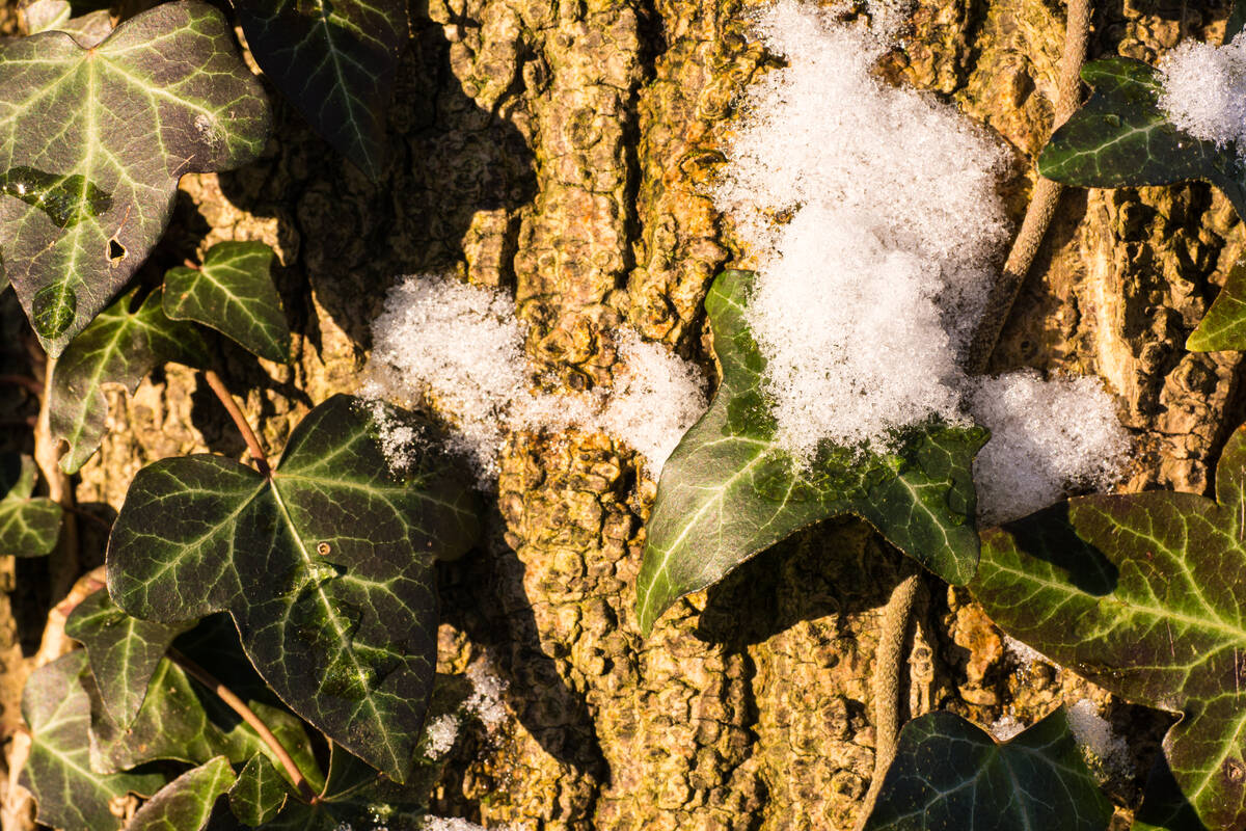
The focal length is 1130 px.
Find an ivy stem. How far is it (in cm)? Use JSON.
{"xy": [249, 720], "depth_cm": 18.5}
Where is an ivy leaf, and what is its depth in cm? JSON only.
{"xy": [305, 570], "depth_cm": 16.5}
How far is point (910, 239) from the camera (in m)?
0.167
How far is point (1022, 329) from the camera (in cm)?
17.0
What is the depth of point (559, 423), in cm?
17.4
